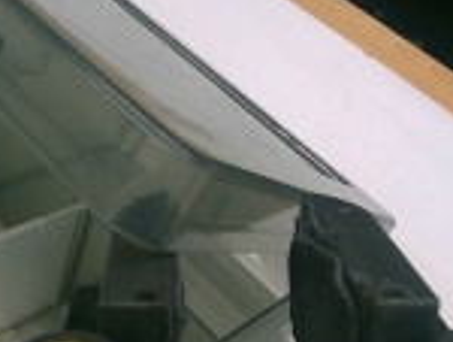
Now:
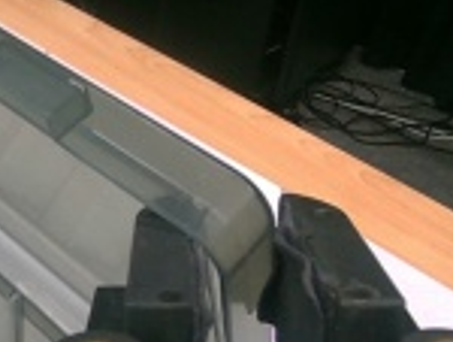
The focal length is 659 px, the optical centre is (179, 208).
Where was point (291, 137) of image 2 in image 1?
[362, 22]
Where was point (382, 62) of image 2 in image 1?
[402, 29]
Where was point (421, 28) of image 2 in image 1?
[448, 1]
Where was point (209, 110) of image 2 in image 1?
out of view
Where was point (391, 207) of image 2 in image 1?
out of view
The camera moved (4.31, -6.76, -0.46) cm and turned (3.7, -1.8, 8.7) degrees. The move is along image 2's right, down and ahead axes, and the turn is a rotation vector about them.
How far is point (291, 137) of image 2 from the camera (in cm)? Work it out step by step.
Same point in image 1: (362, 22)
Lens distortion: small
With the camera's turn undone = (362, 22) rotated by (-3.7, 1.8, -8.7) degrees = (354, 39)
Disparity in y = 39 − 137 = -98 px
Pixels from centre = 39 − 208 = -169 px
Depth = (focal length × move down − pixels from centre × move ahead) ÷ disparity = (659 × (-6.76) − (-169) × (-0.46)) ÷ (-98) = (-4454.84 − 77.74) ÷ (-98) = -4532.58 ÷ (-98) = 46.3 cm
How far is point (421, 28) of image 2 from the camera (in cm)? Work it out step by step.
Same point in image 1: (448, 1)
Lens distortion: small
With the camera's turn undone = (448, 1) rotated by (-3.7, 1.8, -8.7) degrees = (436, 5)
Disparity in y = 5 − 28 = -23 px
Pixels from centre = 5 − 208 = -203 px
Depth = (focal length × move down − pixels from centre × move ahead) ÷ disparity = (659 × (-6.76) − (-203) × (-0.46)) ÷ (-23) = (-4454.84 − 93.38) ÷ (-23) = -4548.22 ÷ (-23) = 197.7 cm
